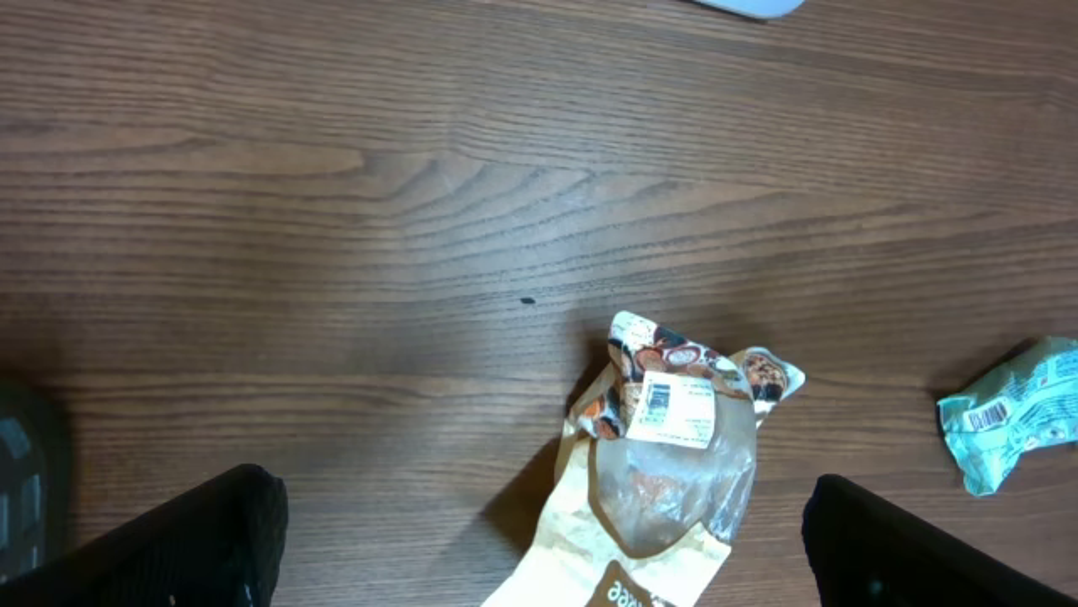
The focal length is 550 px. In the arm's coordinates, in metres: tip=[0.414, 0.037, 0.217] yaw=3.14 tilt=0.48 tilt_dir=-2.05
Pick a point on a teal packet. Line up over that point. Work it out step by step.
Teal packet: at (1008, 415)
Going straight down, the gripper lands at: (448, 350)
Offset right in the image ≈ 0.381 m
Offset up in the image ≈ -0.048 m
Image right, in the arm's axes = (cos(yaw), sin(yaw)) = (cos(3.14), sin(3.14)) = (-1.000, 0.002)
Image up, in the arm's axes = (-sin(yaw), cos(yaw)) = (-0.002, -1.000)
Move = offset right × image right + offset up × image up = 0.381 × (-1.000, 0.002) + (-0.048) × (-0.002, -1.000) = (-0.381, 0.049) m
New position = tip + move = (0.414, 0.037) + (-0.381, 0.049) = (0.033, 0.086) m
Distance to move = √((-0.381)² + 0.049²) = 0.384 m
Already lined up (within 0.02 m)? 0.384 ≥ 0.02, so no
